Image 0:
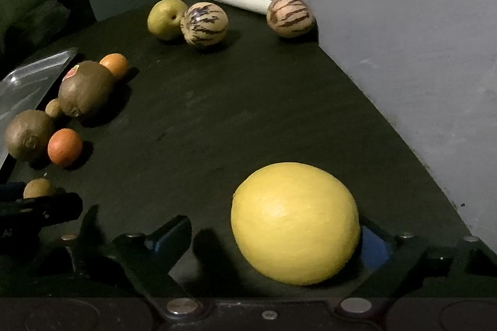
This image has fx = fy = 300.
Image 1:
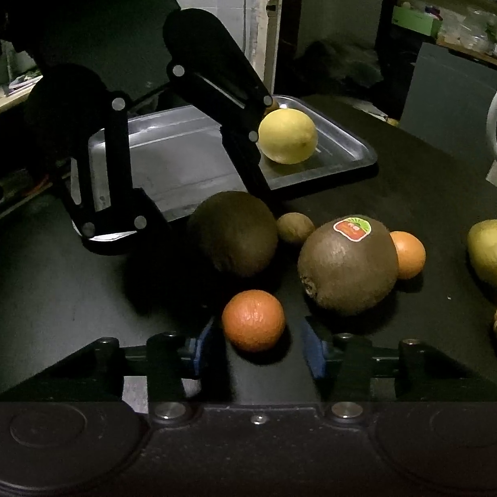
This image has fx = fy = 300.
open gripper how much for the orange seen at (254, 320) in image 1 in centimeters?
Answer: 3.3 cm or so.
